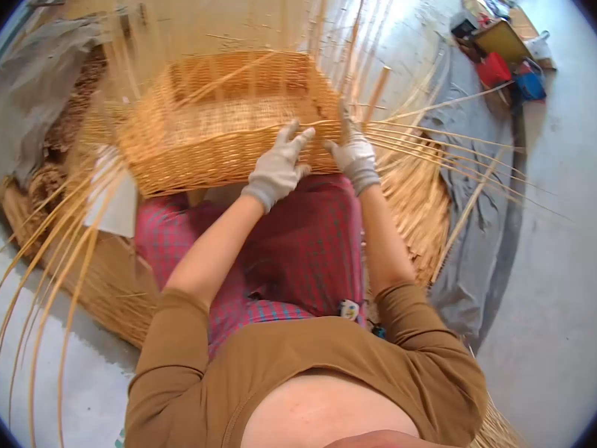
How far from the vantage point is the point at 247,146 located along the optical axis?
0.471m

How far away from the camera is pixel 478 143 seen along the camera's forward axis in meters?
0.986

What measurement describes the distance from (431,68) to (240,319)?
5.185 ft

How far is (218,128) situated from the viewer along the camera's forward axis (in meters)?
0.650

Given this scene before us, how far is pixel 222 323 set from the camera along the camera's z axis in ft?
1.503

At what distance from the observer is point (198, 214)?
557mm

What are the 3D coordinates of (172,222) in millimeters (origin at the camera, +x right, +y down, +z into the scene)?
(-268, -3, 436)

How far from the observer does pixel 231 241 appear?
0.347m

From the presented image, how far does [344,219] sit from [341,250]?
0.067 meters

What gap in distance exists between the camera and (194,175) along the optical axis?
19.20 inches

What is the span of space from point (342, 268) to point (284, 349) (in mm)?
285

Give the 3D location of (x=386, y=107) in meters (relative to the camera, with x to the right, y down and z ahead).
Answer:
(0.420, -0.553, 0.934)

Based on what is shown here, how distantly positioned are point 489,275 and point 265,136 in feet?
4.435

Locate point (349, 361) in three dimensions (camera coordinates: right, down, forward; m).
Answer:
(0.058, 0.154, 0.220)

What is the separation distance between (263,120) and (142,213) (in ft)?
1.534

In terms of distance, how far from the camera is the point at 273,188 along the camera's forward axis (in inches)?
15.45

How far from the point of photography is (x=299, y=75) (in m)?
0.777

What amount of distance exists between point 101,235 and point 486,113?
2.248 meters
